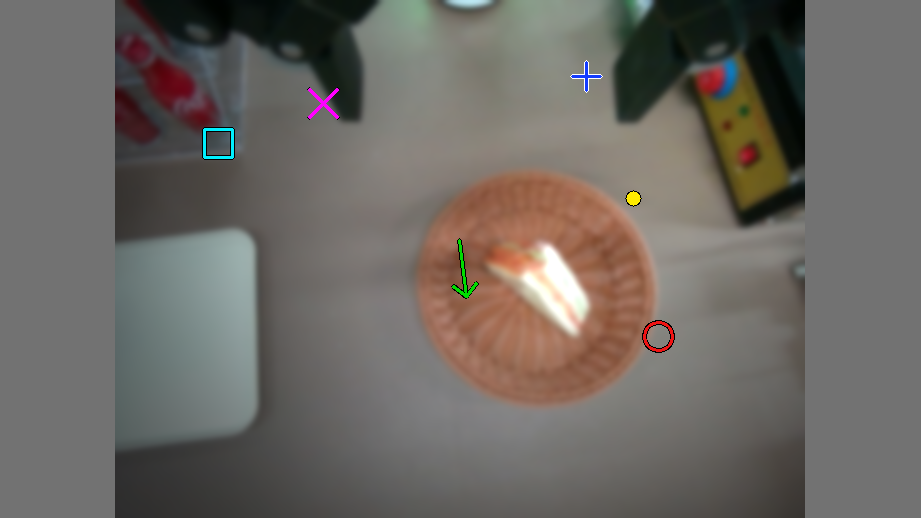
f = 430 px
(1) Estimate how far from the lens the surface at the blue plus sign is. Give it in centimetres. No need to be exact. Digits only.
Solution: 66
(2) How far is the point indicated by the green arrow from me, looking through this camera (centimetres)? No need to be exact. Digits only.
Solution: 56
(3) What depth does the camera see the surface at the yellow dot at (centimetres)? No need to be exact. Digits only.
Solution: 62
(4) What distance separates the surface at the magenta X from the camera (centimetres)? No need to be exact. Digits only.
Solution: 64
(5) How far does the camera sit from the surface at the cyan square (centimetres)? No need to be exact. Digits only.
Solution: 62
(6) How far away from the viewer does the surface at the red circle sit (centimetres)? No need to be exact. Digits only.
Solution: 57
